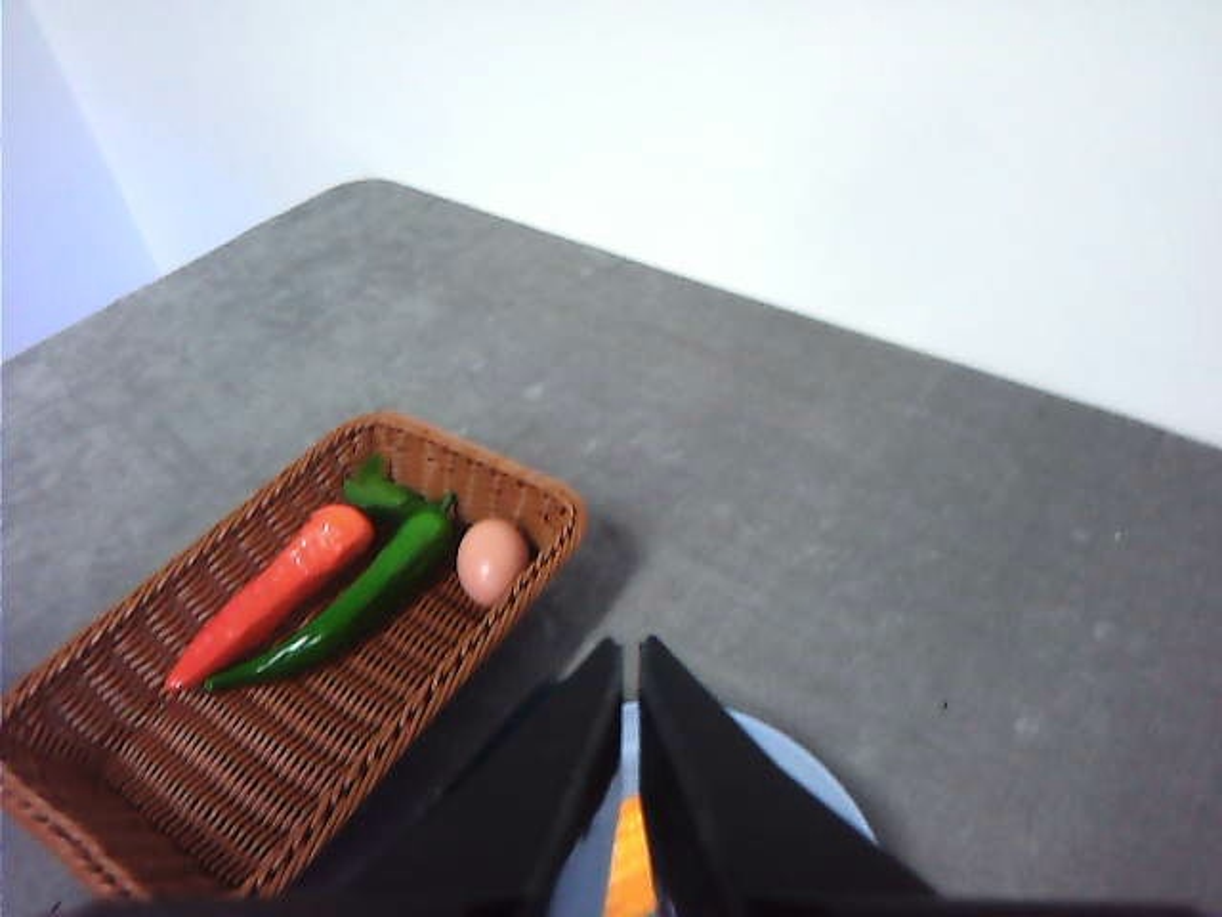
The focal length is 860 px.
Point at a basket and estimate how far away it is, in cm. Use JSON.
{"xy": [184, 793], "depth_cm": 44.5}
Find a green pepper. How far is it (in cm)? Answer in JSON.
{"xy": [422, 543], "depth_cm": 52.4}
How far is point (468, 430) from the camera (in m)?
0.66
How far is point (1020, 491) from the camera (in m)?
0.58
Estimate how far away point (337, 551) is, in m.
0.52
